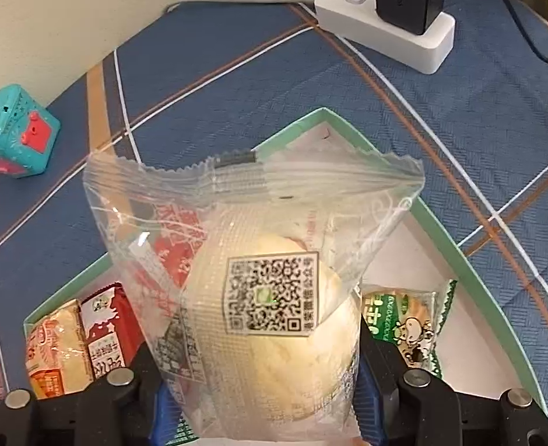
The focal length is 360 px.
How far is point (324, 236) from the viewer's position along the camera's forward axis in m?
0.086

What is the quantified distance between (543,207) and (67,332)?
13.19 inches

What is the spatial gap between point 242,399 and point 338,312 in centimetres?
3.2

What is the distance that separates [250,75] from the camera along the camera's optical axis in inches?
11.28

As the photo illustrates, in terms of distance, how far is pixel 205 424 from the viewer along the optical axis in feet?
0.289

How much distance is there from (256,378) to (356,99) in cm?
22.6

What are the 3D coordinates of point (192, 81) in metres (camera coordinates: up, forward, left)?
(0.129, 0.303, 0.074)

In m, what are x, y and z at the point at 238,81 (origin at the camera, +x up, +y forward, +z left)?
(0.120, 0.288, 0.030)

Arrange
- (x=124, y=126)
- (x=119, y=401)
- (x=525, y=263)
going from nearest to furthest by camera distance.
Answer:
1. (x=119, y=401)
2. (x=525, y=263)
3. (x=124, y=126)

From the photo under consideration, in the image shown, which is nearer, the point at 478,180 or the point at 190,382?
the point at 190,382

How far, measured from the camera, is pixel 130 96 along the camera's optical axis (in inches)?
12.76

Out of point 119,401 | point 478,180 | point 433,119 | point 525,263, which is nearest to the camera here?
point 119,401

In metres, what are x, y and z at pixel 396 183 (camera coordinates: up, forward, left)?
(0.010, 0.090, -0.032)

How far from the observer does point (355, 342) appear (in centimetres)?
8.7

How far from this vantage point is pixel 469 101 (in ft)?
0.742

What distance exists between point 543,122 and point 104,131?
1.259ft

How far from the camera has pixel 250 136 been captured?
0.265 metres

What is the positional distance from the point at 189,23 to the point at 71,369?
13.94 inches

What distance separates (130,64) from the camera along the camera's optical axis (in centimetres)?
35.1

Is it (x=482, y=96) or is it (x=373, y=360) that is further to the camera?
(x=482, y=96)

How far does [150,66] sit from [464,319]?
14.11 inches

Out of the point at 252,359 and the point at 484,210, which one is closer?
the point at 252,359

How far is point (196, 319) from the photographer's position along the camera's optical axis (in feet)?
0.254
